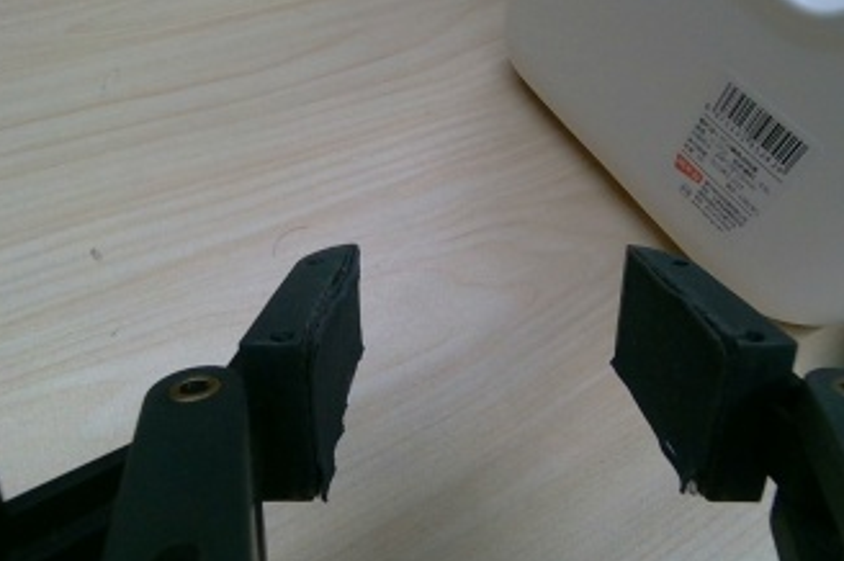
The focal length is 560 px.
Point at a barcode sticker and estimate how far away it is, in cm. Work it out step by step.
Position in the image: (739, 158)
Endpoints: (693, 130), (776, 194)
Size in the image = √((776 - 693)² + (194 - 130)²) = 105 px
Physical size ≈ 2.6 cm
Depth = focal length × physical size / size in the image = 560 × 2.6 / 105 = 13.9 cm
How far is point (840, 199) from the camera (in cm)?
12.5
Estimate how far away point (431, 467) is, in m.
0.14
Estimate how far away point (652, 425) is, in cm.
9.1
